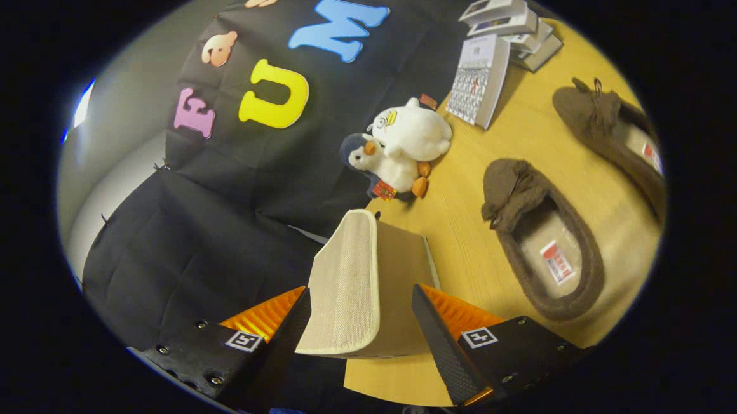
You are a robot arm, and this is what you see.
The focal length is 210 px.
range the white plush toy at pixel x=412, y=129 to the desk calendar at pixel x=480, y=79 (centimetres): 20.4
deeper object, the wooden table at pixel x=457, y=237 vs the brown slipper at pixel x=539, y=237: wooden table
camera depth of the desk calendar at pixel x=480, y=79 (centimetres): 28.7
the plush penguin at pixel x=377, y=164 distance to camera (centimetres): 47.7
measured depth of the white plush toy at pixel x=412, y=129 (centimetres): 42.4
